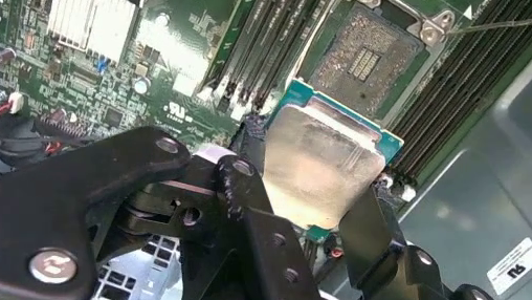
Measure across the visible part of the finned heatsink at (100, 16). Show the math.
Actual size ≈ 4.5 cm
Edges: (52, 0), (129, 26)
Apparent size = √((129 - 52)² + (26 - 0)²) = 81 px
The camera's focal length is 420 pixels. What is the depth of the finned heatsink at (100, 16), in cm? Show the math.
Depth = focal length · actual size / apparent size = 420 · 4.5 / 81 = 23.3 cm
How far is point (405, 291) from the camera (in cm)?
10.4
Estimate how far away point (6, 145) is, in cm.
28.8
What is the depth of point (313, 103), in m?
0.14
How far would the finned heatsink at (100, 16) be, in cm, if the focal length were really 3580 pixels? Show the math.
Depth = focal length · actual size / apparent size = 3580 · 4.5 / 81 = 198.9 cm
